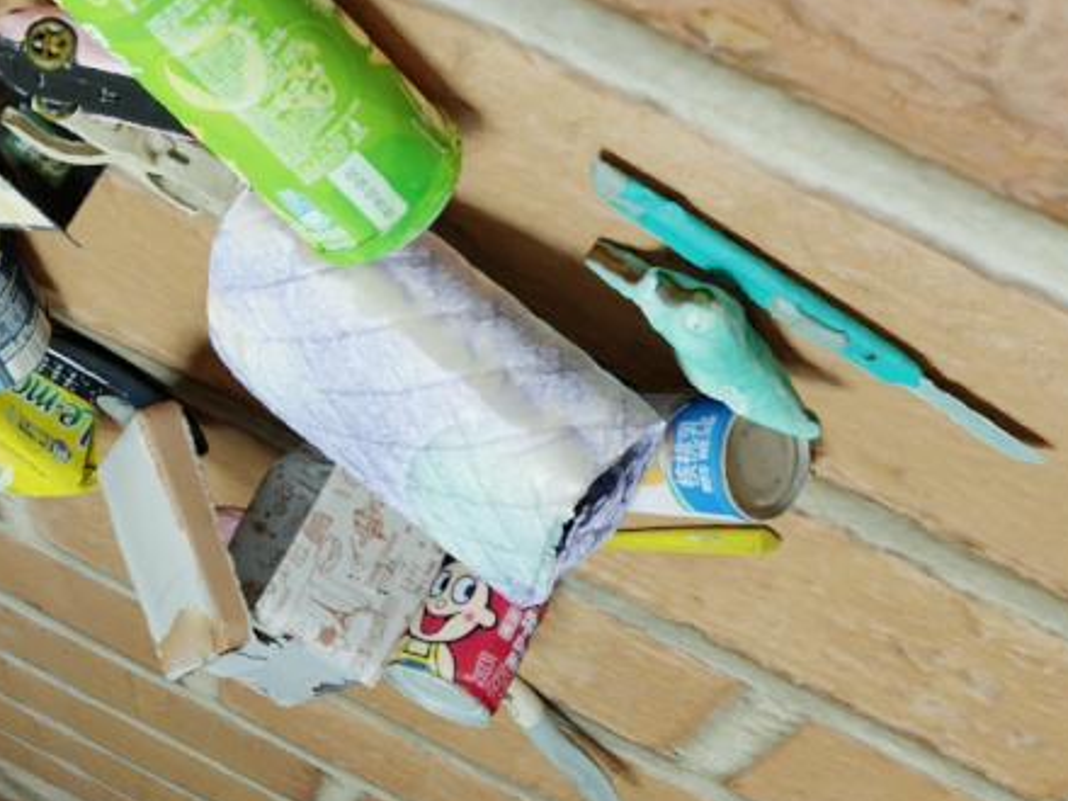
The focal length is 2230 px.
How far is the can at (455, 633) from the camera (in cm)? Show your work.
Opposite edges: (487, 584), (426, 710)
Real span ≈ 7.7 cm
Apparent span = √((487 − 426)² + (710 − 584)²) = 140 px
Depth = focal length × real span / apparent span = 2230 × 7.7 / 140 = 122.7 cm
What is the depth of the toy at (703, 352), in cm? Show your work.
Opposite edges: (629, 247), (799, 438)
Real span ≈ 9.7 cm
Apparent span = √((799 − 629)² + (438 − 247)²) = 256 px
Depth = focal length × real span / apparent span = 2230 × 9.7 / 256 = 84.5 cm
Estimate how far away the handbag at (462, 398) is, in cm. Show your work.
Opposite edges: (223, 217), (615, 528)
Real span ≈ 20.5 cm
Apparent span = √((615 − 223)² + (528 − 217)²) = 500 px
Depth = focal length × real span / apparent span = 2230 × 20.5 / 500 = 91.4 cm
